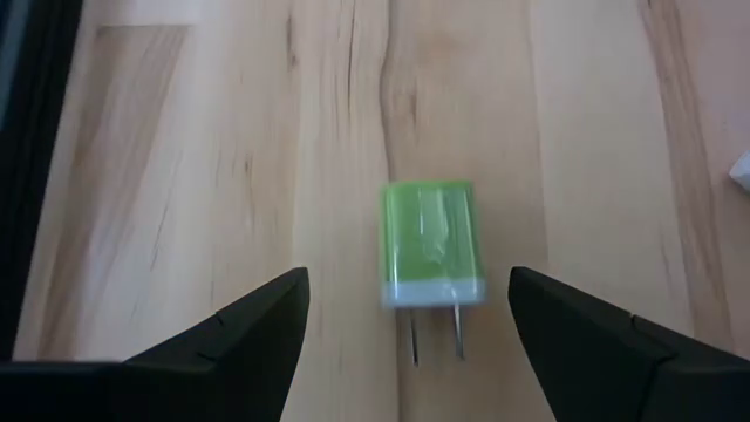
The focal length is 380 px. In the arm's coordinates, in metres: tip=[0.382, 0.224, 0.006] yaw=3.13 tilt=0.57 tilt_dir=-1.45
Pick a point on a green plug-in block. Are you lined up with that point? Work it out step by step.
Green plug-in block: at (430, 264)
Spot straight below the gripper: (413, 280)
Gap right in the picture ~ 0.004 m
Gap up in the picture ~ 0.004 m
Picture right, in the arm's axes = (cos(yaw), sin(yaw)) = (cos(3.13), sin(3.13)) = (-1.000, 0.012)
Picture up, in the arm's axes = (-sin(yaw), cos(yaw)) = (-0.012, -1.000)
Move = gap right * picture right + gap up * picture up = 0.004 * (-1.000, 0.012) + 0.004 * (-0.012, -1.000) = (-0.004, -0.004) m
Target = tip + move = (0.382, 0.224) + (-0.004, -0.004) = (0.378, 0.220) m
Distance to move = sqrt((-0.004)**2 + (-0.004)**2) = 0.006 m
Lined up (within 0.02 m)? 0.006 < 0.02, so yes
